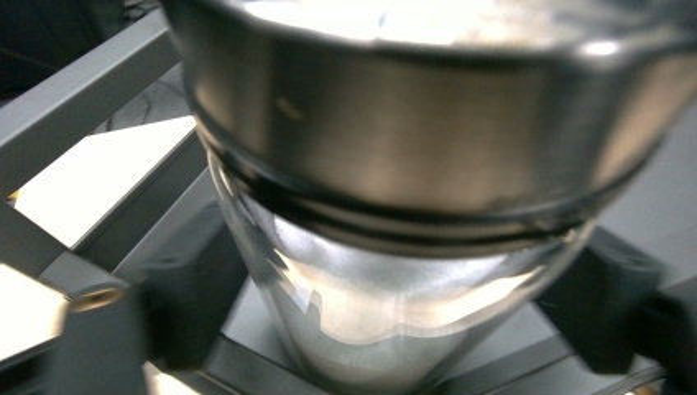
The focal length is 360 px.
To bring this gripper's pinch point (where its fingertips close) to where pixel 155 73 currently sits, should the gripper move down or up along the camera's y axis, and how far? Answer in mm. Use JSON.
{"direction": "up", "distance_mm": 49}

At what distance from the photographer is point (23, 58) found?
1.264 metres

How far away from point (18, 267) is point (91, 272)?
1.7 cm

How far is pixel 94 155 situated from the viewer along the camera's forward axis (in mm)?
333

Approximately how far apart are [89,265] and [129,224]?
0.074 ft

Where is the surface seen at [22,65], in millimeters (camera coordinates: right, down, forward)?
(-1174, -478, 1279)

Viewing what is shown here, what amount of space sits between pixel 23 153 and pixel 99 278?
0.039 m

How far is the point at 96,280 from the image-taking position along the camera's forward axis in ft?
0.343

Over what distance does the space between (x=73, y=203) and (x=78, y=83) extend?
0.253m

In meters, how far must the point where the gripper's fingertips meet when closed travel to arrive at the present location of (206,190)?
0.080

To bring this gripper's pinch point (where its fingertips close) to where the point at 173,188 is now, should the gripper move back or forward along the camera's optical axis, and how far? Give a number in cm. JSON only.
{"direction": "forward", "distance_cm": 2.9}

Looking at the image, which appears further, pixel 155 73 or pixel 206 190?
pixel 206 190

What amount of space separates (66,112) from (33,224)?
3.3 cm

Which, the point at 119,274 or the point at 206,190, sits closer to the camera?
the point at 119,274

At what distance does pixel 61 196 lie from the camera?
30.2 centimetres

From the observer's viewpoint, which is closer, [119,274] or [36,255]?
[36,255]

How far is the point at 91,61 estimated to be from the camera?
10.7 cm

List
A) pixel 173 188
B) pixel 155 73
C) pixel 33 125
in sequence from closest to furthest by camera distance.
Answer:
pixel 33 125
pixel 155 73
pixel 173 188

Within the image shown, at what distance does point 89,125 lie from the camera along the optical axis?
105mm

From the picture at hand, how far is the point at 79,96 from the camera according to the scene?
10.0cm

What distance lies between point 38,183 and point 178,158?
0.266 m

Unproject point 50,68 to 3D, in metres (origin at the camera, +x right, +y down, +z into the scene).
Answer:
(-1.123, -0.487, 1.336)

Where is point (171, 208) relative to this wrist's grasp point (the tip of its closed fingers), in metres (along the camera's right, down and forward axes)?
(-0.081, -0.002, 0.030)

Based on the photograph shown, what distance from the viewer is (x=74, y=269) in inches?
4.19

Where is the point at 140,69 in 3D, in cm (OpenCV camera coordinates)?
(-6.7, -4.1, 11.4)

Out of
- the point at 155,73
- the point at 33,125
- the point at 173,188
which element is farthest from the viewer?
the point at 173,188

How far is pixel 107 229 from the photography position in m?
0.120
